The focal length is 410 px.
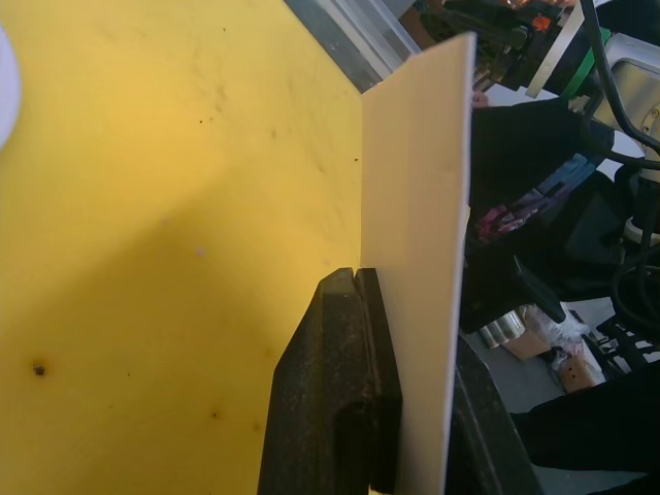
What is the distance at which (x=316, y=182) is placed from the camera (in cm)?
21.2

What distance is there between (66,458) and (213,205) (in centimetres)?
8.9

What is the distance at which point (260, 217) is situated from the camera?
0.164 m

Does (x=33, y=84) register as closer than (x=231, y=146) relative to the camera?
Yes

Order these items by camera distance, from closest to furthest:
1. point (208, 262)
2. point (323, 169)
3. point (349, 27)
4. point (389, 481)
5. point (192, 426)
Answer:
point (389, 481), point (192, 426), point (208, 262), point (323, 169), point (349, 27)

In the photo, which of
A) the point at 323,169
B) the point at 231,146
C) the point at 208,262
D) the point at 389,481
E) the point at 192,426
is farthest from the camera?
the point at 323,169

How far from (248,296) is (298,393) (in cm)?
7.7

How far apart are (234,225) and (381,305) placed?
0.091m

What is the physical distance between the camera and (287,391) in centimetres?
6.2

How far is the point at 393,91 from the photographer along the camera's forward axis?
75 mm

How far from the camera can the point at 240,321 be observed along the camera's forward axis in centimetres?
12.7

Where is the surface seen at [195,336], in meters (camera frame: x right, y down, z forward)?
(-0.037, 0.024, 0.113)

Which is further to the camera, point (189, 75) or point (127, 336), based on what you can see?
point (189, 75)

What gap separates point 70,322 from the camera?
0.308 feet

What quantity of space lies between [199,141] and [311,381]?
0.126 m

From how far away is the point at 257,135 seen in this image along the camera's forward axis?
194mm

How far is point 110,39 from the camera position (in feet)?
0.498

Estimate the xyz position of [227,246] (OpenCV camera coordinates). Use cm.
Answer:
(-3.5, 0.0, 14.1)

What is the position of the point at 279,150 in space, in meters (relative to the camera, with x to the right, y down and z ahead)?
(-0.024, -0.049, 0.203)

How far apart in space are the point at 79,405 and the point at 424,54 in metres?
0.096

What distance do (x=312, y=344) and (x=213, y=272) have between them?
0.071 meters

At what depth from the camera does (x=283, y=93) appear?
0.779ft

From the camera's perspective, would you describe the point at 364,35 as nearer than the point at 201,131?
No
